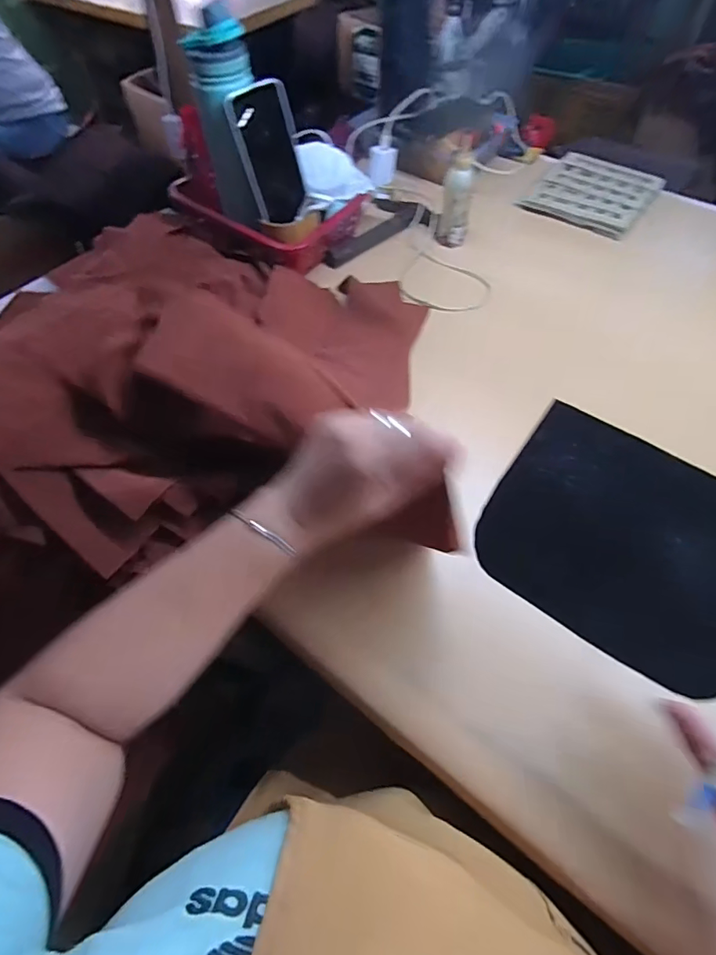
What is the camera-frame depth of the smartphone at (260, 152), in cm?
62.9
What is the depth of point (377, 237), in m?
0.729
